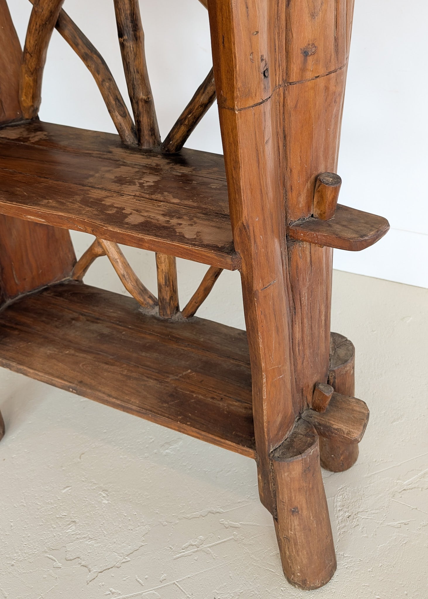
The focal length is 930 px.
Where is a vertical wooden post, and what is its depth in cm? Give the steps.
Location: (345, 387)
Endpoints: (337, 471), (342, 335)
Span in the image = sqrt((342 - 337)^2 + (471 - 335)^2) = 136 px
Physical span ≈ 20.0 cm
Depth = focal length * physical span / span in the image = 930 * 20.0 / 136 = 136.8 cm
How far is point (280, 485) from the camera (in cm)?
119.2
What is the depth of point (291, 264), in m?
1.14
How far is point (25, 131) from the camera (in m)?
1.43
